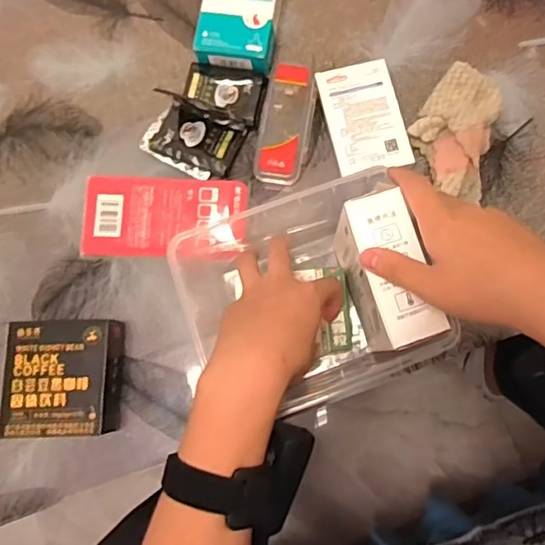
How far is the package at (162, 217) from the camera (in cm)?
55.4
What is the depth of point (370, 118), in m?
0.572
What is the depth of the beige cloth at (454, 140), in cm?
56.4
